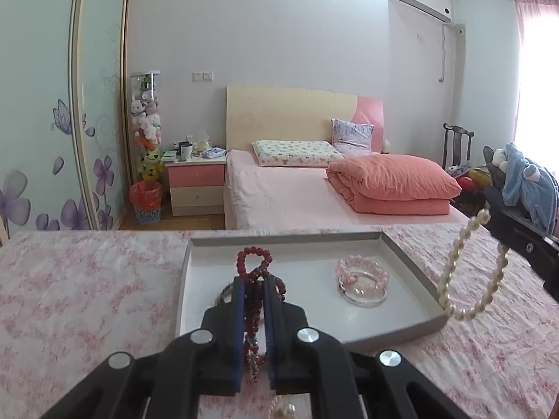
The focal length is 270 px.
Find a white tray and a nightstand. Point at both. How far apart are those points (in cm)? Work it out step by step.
White tray: pixel (410, 311), depth ≈ 29.6 cm
Nightstand: pixel (195, 182), depth ≈ 200.0 cm
Difference across the image ≈ 77.2 cm
Depth difference = 200.0 − 29.6 = 170.4 cm
Distance = √(difference across the image² + depth difference²) = √(77.2² + 170.4²) = 187.1 cm
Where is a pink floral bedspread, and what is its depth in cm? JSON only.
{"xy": [58, 301], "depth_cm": 28.2}
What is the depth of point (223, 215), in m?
2.133
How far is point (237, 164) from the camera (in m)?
1.891
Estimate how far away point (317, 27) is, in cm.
186.3
